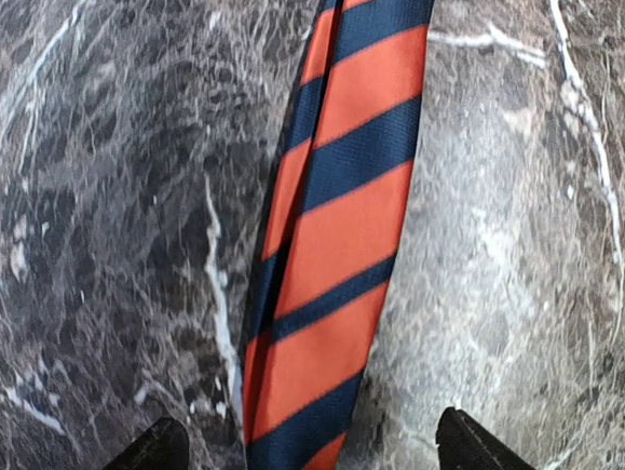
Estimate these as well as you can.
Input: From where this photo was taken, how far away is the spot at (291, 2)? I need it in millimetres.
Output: 134 millimetres
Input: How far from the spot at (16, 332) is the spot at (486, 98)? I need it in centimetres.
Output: 22.7 centimetres
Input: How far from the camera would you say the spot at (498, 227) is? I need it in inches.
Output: 5.0 inches
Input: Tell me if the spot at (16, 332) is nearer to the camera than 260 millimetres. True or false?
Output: true
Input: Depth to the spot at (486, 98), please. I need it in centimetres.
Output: 13.0 centimetres
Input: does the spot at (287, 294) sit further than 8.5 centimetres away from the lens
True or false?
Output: true
